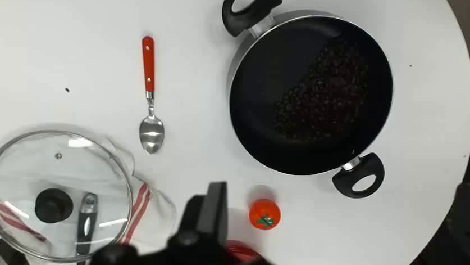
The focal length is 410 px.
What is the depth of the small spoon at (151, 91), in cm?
68.1
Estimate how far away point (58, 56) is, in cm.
62.1
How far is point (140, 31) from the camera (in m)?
0.62
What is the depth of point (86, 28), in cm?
61.0
